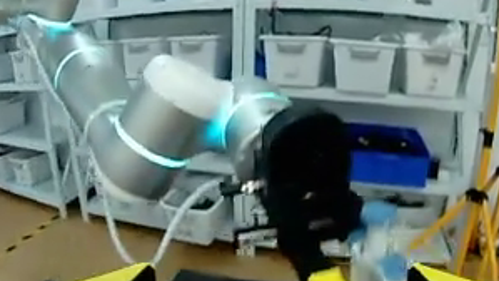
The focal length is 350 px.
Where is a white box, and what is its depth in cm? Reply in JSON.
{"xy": [294, 56], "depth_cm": 153.5}
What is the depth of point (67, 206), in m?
2.30
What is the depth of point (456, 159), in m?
1.90
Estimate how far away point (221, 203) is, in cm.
184.9
